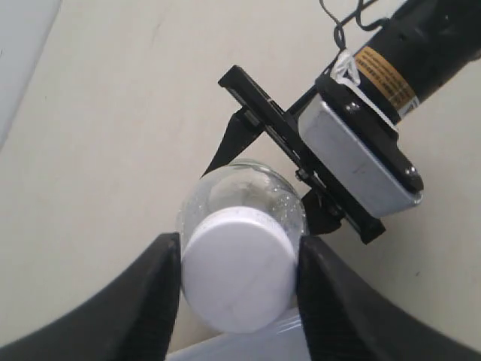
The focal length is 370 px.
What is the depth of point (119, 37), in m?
0.404
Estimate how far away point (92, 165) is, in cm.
37.8
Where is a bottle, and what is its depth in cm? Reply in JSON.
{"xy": [241, 221], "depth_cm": 10.9}
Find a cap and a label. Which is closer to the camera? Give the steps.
Cap: at (239, 259), depth ≈ 9.8 cm
Label: at (371, 63), depth ≈ 23.7 cm
Depths: 9.8 < 23.7
Closer to the camera: cap
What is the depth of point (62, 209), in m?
0.373
